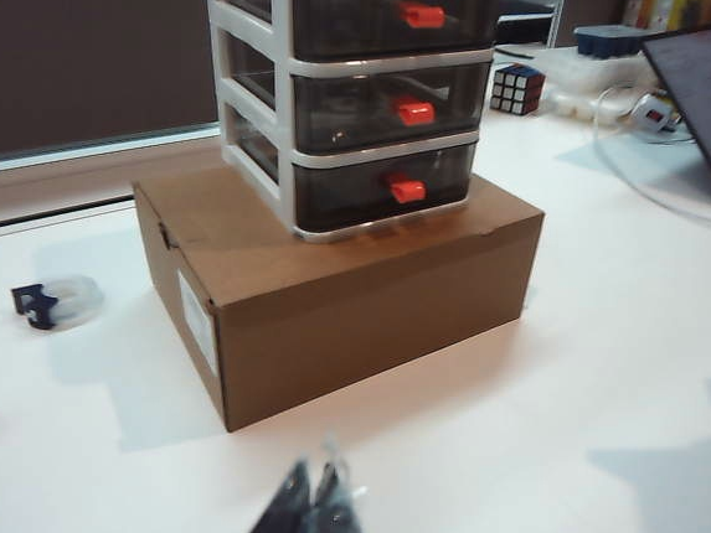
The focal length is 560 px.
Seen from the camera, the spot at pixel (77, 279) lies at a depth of 0.441m.
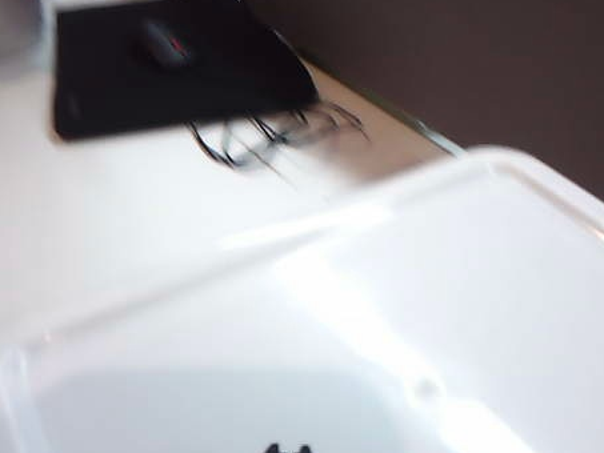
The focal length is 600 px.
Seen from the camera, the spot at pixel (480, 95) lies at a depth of 0.565m.
